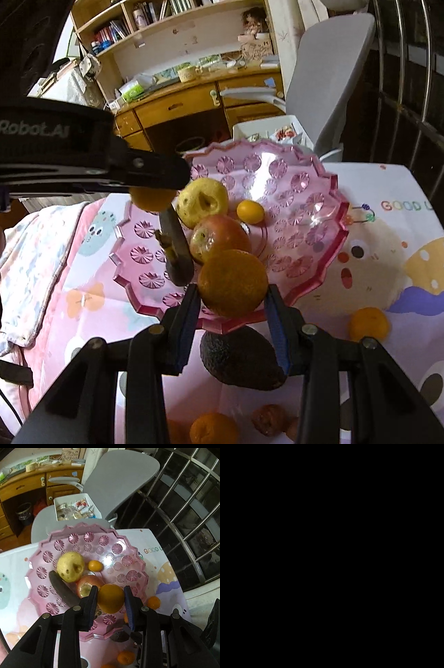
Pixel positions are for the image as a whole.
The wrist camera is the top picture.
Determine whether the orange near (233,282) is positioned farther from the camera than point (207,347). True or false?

false

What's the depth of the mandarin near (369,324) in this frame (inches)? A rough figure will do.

5 in

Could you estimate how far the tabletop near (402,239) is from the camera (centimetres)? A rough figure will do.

20 cm

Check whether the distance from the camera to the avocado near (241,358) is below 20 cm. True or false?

true

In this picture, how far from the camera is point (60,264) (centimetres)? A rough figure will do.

54 cm

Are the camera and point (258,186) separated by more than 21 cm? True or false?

true

